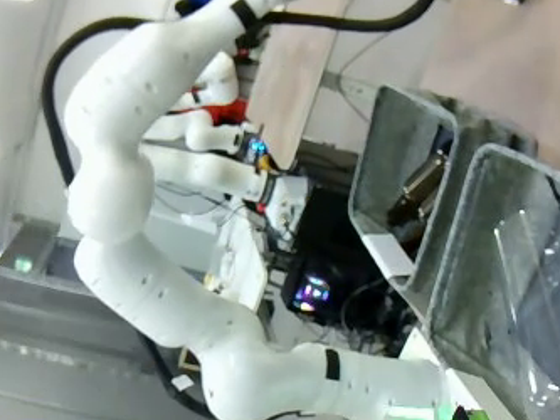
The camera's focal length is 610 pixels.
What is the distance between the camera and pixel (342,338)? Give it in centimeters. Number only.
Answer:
273.4
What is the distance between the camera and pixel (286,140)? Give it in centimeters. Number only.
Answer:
195.0
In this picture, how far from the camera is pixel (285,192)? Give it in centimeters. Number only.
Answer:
198.4
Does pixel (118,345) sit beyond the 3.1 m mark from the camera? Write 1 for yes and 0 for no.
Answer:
1
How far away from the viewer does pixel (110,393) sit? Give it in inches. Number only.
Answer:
153.1
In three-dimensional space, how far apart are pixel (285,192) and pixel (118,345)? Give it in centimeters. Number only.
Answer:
291.9
